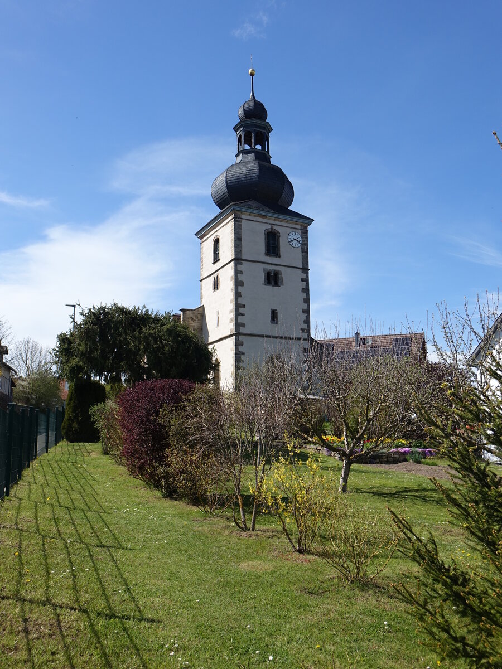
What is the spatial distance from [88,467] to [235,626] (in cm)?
1045

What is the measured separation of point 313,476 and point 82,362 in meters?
17.4

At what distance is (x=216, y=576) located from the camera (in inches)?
244

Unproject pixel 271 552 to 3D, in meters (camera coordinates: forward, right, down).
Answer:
(7.33, 0.28, 2.97)

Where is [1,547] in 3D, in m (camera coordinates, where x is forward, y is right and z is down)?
(6.33, -2.94, 2.51)

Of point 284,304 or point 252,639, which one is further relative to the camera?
point 284,304

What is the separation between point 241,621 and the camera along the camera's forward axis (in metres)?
4.98

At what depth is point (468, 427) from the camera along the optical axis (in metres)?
3.69

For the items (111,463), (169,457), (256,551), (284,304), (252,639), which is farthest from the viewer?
(284,304)

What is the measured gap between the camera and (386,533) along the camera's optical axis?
709cm

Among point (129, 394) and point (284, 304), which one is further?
point (284, 304)

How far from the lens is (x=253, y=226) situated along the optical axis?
114ft

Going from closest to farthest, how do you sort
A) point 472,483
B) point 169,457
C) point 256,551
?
point 472,483 → point 256,551 → point 169,457

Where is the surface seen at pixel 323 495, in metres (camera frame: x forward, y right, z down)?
(7.31, 0.99, 2.19)

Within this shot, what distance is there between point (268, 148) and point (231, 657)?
36.6 meters

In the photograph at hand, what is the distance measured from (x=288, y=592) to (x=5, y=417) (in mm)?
6201

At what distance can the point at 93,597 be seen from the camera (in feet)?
17.0

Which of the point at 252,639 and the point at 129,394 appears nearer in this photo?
the point at 252,639

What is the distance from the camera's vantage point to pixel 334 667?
4.21 metres

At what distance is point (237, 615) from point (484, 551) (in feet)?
8.84

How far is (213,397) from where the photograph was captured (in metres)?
11.5

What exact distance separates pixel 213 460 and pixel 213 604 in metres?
4.26

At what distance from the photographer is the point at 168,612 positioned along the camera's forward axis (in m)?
5.04
